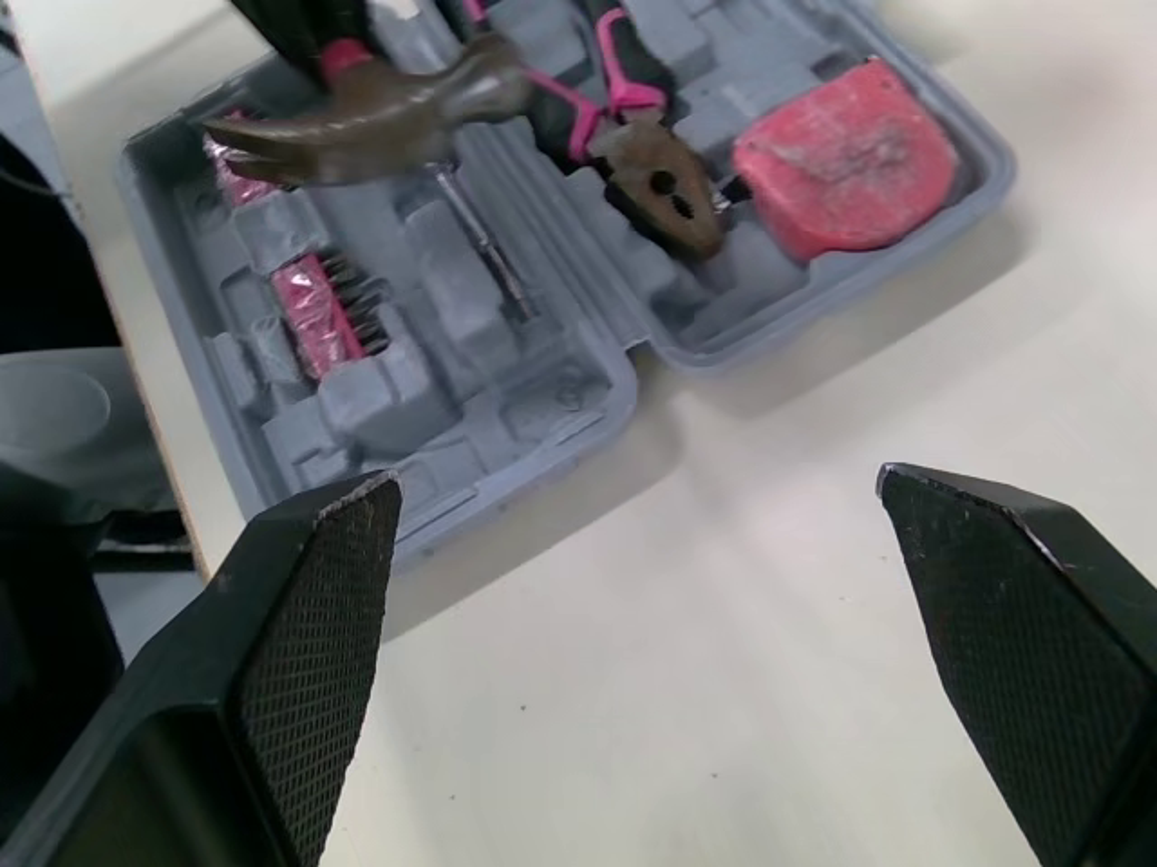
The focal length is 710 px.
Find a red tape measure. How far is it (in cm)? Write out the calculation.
Pixel: (845, 156)
Edge pixels: (761, 216), (935, 119)
Size in pixels = √((935 − 761)² + (216 − 119)²) = 199 px
Physical size ≈ 5.8 cm
Depth = focal length × physical size / size in pixels = 710 × 5.8 / 199 = 20.7 cm
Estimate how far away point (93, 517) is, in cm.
34.7
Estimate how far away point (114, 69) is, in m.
0.303
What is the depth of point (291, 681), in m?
0.065
